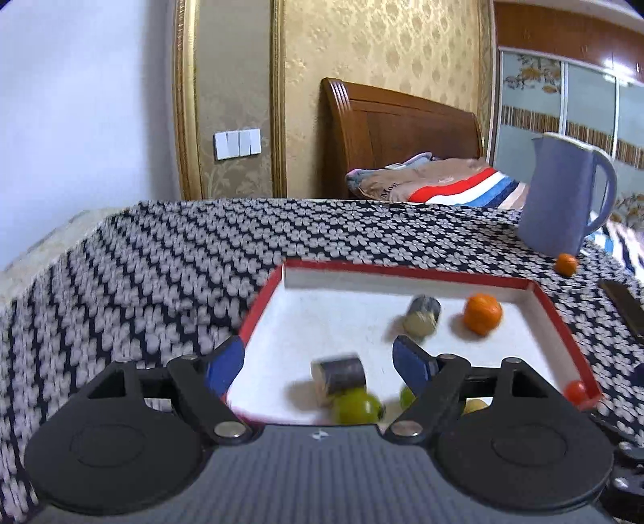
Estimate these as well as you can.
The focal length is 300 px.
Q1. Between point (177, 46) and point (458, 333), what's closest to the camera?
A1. Point (458, 333).

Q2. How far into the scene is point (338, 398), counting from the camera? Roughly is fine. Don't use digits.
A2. One hundred ninety-seven millimetres.

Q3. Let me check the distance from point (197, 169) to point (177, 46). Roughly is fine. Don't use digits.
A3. Four hundred sixteen millimetres.

